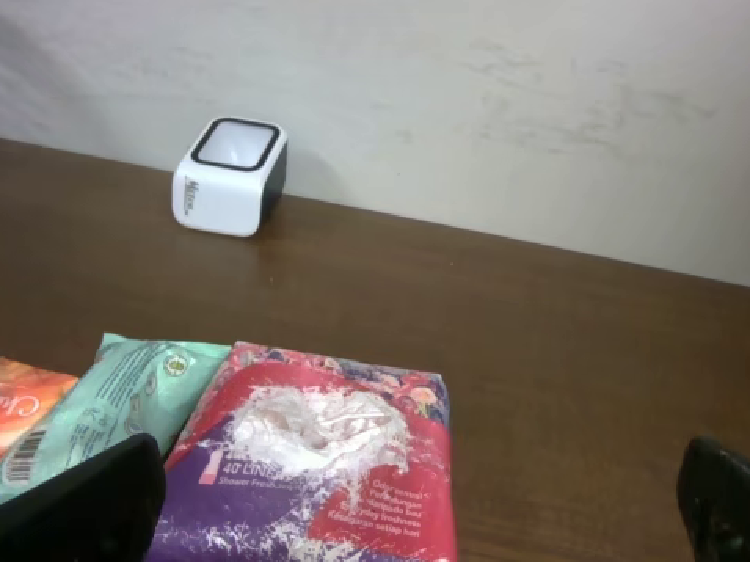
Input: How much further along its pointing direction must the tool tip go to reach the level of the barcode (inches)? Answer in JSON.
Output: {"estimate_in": 4.0}
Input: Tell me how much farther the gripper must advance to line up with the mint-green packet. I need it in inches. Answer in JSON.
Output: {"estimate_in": 5.7}
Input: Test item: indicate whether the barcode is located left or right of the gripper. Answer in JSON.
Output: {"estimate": "left"}
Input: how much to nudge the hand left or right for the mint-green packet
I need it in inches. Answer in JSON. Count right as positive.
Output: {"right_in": -5.9}
